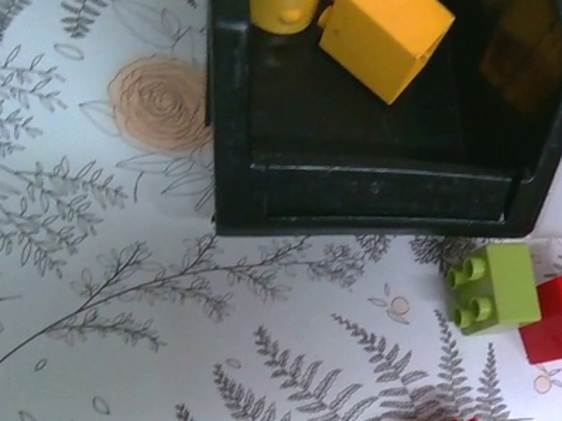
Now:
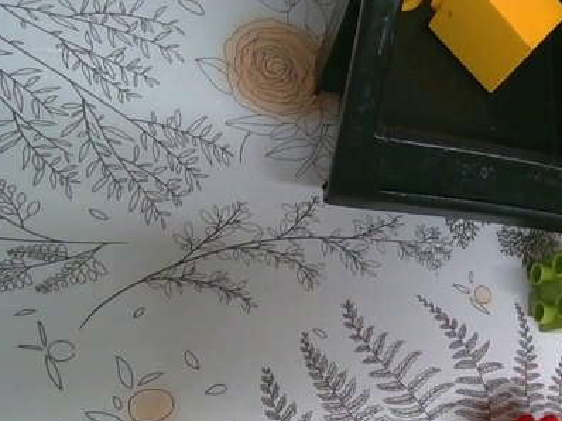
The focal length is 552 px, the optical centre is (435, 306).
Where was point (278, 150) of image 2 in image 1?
[175, 186]
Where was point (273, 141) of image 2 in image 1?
[168, 178]
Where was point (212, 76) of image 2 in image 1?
[98, 120]
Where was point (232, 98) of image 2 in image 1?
[120, 139]
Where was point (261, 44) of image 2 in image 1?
[147, 82]
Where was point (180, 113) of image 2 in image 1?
[67, 161]
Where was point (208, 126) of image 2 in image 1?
[98, 170]
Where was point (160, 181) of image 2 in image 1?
[51, 231]
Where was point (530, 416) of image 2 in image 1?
[457, 420]
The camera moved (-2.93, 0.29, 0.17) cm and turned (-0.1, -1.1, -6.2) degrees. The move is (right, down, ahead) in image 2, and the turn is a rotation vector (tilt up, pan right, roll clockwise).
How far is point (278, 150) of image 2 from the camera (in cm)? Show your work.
Same point in image 1: (175, 186)
Lens distortion: small
With the camera's turn undone = (175, 186) rotated by (0.1, 1.1, 6.2) degrees = (202, 159)
Disparity in x = 202 − 278 = -76 px
Pixels from centre = 202 − 435 = -233 px
Depth = (focal length × move right − pixels from centre × move ahead) / disparity = (552 × (-2.93) − (-233) × 0.17) / (-76) = (-1617.36 − (-39.61)) / (-76) = -1577.75 / (-76) = 20.8 cm
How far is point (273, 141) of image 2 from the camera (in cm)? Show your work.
Same point in image 1: (168, 178)
Lens distortion: small
With the camera's turn undone = (168, 178) rotated by (0.1, 1.1, 6.2) degrees = (196, 151)
Disparity in x = 196 − 273 = -77 px
Pixels from centre = 196 − 435 = -239 px
Depth = (focal length × move right − pixels from centre × move ahead) / disparity = (552 × (-2.93) − (-239) × 0.17) / (-77) = (-1617.36 − (-40.63)) / (-77) = -1576.73 / (-77) = 20.5 cm
